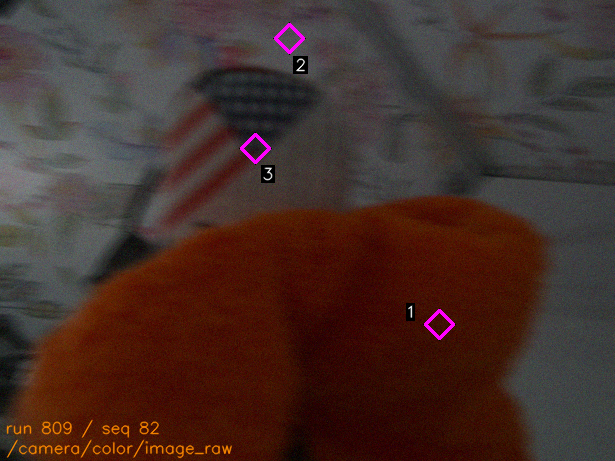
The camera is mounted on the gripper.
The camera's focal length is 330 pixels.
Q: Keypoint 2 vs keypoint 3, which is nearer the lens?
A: Keypoint 3
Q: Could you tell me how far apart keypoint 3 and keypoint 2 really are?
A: 72.8cm
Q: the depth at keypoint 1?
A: 7.6cm
